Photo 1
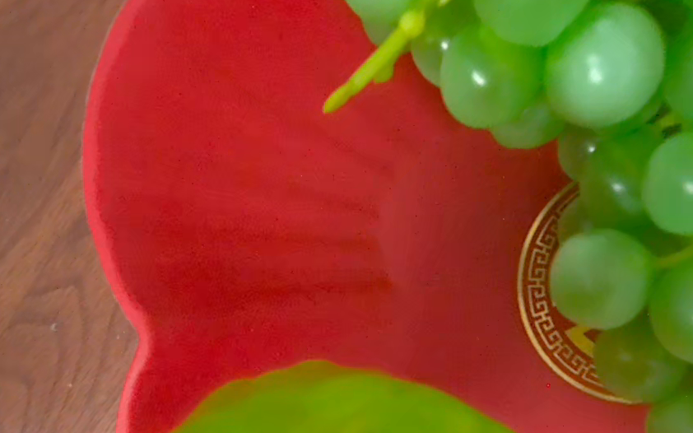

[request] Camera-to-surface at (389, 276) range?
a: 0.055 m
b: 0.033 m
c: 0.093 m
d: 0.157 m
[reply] d
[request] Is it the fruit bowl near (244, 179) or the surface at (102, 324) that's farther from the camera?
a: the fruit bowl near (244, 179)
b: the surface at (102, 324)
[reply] b
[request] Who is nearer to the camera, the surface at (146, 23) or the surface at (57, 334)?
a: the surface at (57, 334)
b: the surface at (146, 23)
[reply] b
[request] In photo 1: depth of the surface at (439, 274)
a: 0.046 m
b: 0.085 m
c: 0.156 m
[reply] c
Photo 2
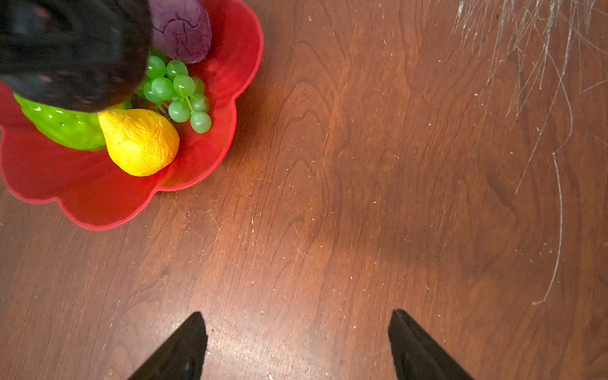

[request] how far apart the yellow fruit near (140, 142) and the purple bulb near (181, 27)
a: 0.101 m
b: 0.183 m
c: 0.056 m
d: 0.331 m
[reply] a
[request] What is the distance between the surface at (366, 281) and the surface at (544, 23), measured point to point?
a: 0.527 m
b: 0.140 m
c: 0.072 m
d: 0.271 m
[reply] d
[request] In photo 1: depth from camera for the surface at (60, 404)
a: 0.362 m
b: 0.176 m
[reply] b
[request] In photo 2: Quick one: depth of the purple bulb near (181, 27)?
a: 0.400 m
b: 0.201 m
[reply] b
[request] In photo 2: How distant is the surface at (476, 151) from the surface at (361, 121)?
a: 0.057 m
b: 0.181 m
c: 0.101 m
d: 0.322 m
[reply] c
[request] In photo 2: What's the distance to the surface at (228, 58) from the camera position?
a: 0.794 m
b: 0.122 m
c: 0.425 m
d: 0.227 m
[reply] d
